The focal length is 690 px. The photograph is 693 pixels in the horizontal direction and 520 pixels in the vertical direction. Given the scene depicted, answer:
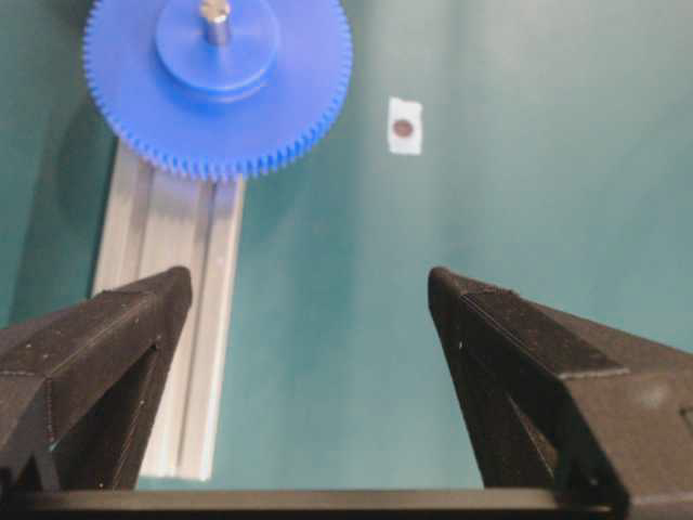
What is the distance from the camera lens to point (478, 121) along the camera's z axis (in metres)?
0.397

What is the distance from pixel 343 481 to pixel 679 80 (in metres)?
0.312

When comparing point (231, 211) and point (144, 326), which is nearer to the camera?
point (144, 326)

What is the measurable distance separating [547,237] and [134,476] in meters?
0.299

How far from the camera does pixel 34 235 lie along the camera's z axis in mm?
352

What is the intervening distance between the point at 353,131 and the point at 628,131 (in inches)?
6.45

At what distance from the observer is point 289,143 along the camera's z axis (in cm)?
32.0

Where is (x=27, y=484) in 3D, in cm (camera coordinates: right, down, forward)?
(-3.9, 2.9, 8.6)

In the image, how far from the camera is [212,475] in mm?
327

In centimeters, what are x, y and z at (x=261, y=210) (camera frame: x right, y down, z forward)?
(-3.9, -2.4, 36.8)

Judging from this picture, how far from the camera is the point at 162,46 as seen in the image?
31.6 centimetres

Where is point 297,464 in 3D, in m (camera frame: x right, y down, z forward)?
(-0.018, 0.101, 0.332)

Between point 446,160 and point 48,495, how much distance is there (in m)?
0.325

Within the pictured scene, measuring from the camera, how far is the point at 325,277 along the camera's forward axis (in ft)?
1.184

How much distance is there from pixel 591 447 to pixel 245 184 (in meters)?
0.299

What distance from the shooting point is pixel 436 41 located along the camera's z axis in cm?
41.0

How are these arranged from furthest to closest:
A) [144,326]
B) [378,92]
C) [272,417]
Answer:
[378,92] → [272,417] → [144,326]

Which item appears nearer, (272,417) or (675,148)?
(272,417)

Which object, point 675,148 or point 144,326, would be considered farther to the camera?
point 675,148

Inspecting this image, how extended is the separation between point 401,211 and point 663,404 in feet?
0.941

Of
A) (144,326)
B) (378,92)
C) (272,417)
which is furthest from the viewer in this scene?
(378,92)

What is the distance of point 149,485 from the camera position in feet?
1.053

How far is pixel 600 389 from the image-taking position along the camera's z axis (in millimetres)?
93
